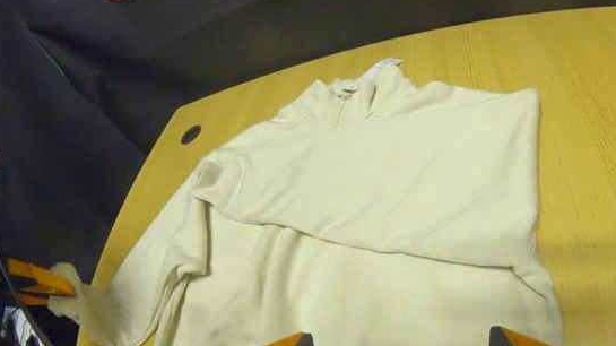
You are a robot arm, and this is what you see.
Operator: Order the surface at <269, 5> and the surface at <523, 219> by distance to the camera: which is closest?
Robot: Looking at the surface at <269, 5> and the surface at <523, 219>, what sits nearer the lens is the surface at <523, 219>.
Operator: please estimate depth for the surface at <486, 314>
Robot: The camera is separated from the surface at <486, 314> by 9.4 inches.
Operator: depth check: the surface at <161, 235> vs the surface at <572, 266>, which is farther
Robot: In terms of distance to the camera, between the surface at <161, 235> and the surface at <572, 266> the larger belongs to the surface at <161, 235>.
Operator: From the viewpoint of this shot, is the surface at <503, 293> under 17 inches away? Answer yes or no.
Robot: Yes
Operator: distance camera the surface at <540, 33>
Robot: In camera coordinates, the surface at <540, 33> has a depth of 18.0 inches.
